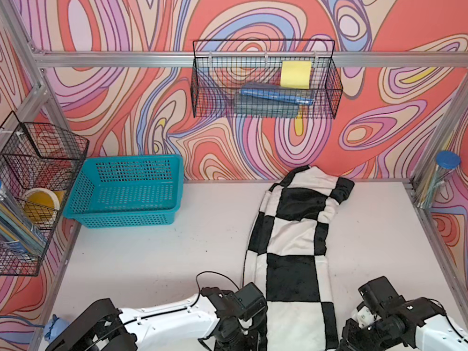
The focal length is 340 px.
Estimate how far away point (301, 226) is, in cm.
107.3
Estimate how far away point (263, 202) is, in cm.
115.4
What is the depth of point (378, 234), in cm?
108.8
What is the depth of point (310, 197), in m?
1.142
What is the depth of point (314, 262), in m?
1.001
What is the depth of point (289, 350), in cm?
86.1
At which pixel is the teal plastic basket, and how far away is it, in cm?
(152, 193), 119.4 cm
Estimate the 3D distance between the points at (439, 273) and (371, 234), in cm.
21.4
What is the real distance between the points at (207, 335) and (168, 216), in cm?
51.8
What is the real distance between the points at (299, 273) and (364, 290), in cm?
28.3
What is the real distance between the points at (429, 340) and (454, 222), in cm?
64.9
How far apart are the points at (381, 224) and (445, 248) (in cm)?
22.5
